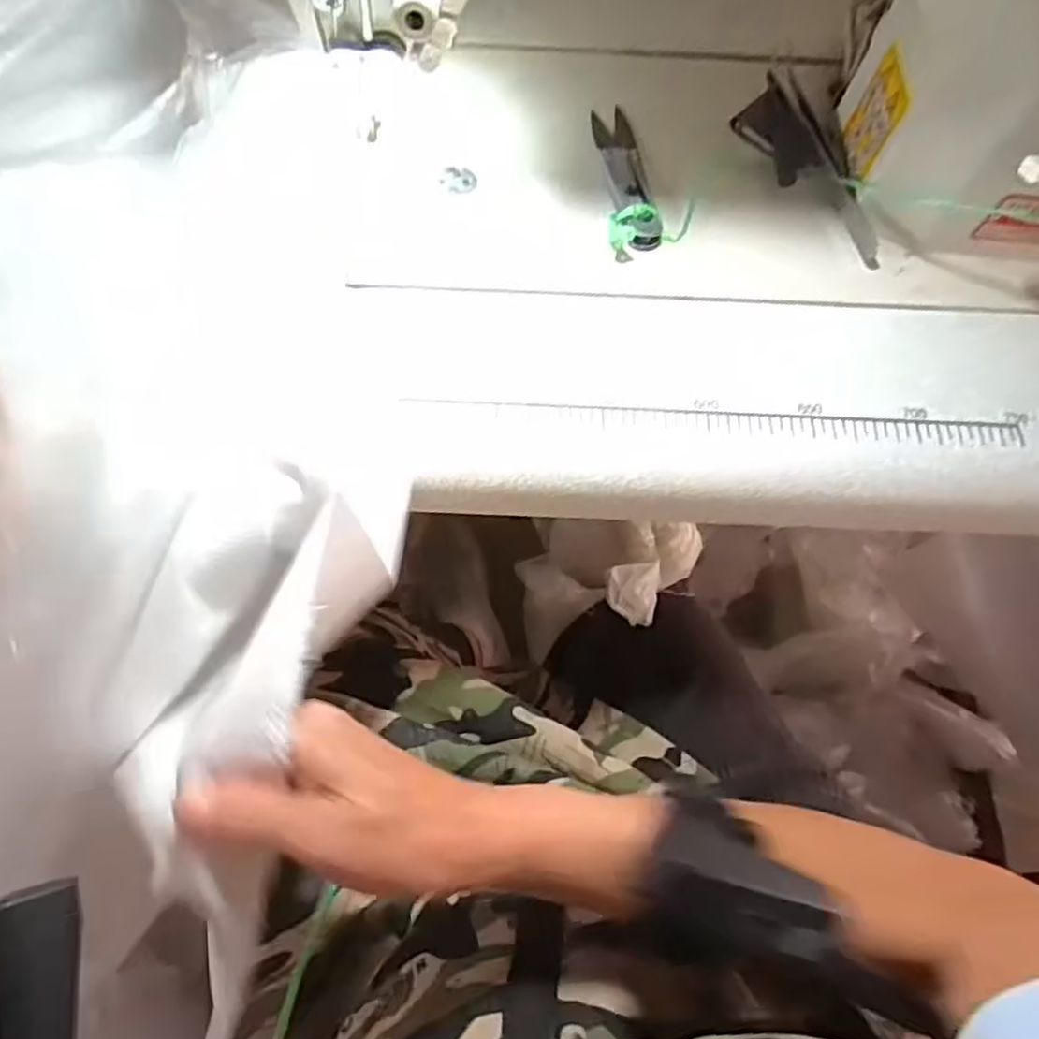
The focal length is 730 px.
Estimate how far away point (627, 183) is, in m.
0.38
